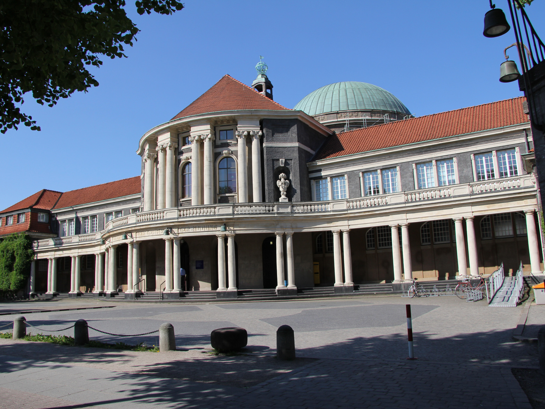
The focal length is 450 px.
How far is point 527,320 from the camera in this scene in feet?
42.9

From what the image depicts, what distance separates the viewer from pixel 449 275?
31.6m

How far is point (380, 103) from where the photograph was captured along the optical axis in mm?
52221

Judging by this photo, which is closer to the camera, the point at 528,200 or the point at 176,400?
the point at 176,400

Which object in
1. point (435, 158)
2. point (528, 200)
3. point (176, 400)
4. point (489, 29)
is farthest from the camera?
point (435, 158)

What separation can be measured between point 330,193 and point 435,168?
802 centimetres

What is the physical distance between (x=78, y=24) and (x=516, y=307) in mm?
17071

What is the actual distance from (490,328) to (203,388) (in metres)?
8.81

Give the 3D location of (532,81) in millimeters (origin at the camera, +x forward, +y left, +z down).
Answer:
(8703, -5008, -2369)

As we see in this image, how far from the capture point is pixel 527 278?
25.7 meters

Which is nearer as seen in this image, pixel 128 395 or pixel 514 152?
pixel 128 395

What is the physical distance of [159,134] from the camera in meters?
36.8

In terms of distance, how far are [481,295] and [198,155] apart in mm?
22204

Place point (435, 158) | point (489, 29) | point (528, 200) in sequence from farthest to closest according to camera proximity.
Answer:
point (435, 158), point (528, 200), point (489, 29)

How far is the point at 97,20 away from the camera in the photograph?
867 centimetres

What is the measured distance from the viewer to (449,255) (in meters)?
31.7

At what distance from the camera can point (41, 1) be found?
749cm

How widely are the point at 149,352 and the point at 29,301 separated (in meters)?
39.4

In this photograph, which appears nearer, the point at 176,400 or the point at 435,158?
the point at 176,400

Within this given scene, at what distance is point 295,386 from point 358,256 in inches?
1123

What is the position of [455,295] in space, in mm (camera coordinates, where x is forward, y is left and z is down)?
(23950, -9739, 4868)

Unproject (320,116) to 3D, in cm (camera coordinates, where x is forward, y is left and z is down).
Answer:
(5141, -549, -1013)

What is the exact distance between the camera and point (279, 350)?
9.36 m
